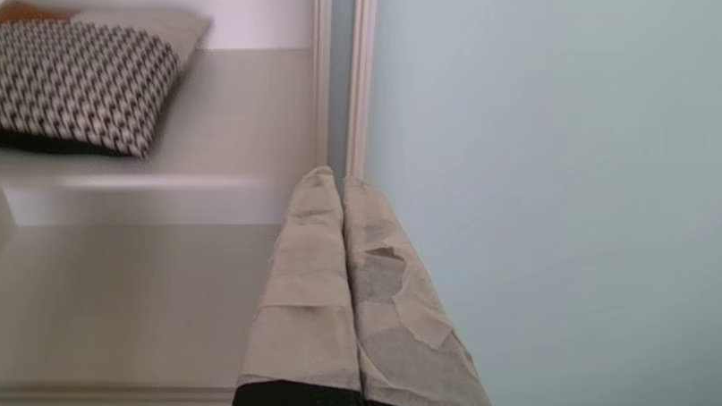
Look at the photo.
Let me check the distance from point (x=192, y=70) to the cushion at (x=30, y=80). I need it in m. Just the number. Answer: 0.338
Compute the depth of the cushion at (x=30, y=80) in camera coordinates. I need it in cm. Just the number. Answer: 73.2
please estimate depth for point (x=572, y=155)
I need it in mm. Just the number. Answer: 689
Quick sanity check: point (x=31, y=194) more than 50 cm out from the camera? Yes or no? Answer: yes
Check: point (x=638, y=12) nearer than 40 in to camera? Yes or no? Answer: yes
